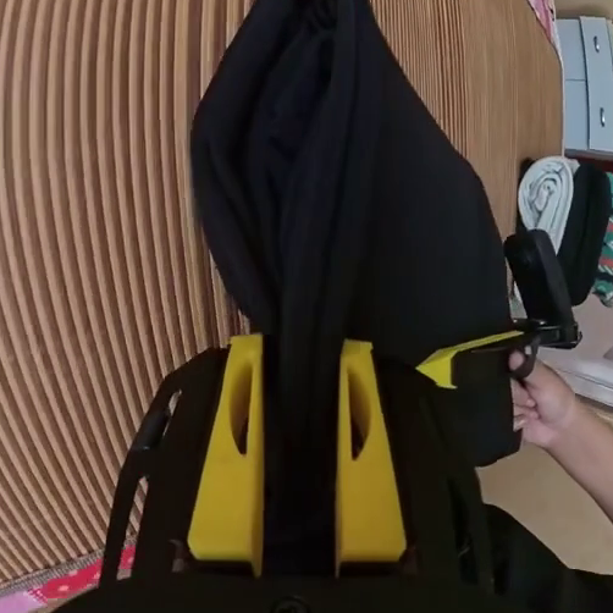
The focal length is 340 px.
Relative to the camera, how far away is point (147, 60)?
170 mm

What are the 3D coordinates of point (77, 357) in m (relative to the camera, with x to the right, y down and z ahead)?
(-0.148, 0.029, 0.191)

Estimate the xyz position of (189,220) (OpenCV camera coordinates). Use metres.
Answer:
(-0.078, -0.059, 0.222)

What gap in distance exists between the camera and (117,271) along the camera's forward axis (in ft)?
0.645

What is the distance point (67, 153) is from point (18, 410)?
0.163 meters

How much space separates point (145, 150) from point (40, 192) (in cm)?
6.8

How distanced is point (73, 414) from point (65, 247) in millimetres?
113

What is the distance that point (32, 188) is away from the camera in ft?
0.501

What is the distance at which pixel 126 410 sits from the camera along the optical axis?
0.724ft

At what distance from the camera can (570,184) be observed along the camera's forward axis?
23.17 inches

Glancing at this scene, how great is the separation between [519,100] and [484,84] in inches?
9.83

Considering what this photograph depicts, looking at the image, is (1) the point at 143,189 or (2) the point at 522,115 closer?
(1) the point at 143,189

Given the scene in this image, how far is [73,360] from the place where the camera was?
0.624ft

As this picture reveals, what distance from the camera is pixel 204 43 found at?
0.623ft

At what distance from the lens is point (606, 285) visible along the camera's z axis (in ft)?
2.491

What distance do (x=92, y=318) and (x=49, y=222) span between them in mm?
65

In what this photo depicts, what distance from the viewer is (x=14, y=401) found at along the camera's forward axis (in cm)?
16.8

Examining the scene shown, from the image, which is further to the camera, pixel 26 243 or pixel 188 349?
pixel 188 349

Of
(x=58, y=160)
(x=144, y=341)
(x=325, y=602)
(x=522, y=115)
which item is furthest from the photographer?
(x=522, y=115)

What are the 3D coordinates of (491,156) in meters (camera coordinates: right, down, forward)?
(0.321, -0.269, 0.527)

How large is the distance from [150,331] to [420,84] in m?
0.387

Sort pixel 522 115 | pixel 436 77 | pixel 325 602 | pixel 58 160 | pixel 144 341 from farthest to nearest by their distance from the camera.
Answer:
pixel 522 115, pixel 436 77, pixel 144 341, pixel 58 160, pixel 325 602
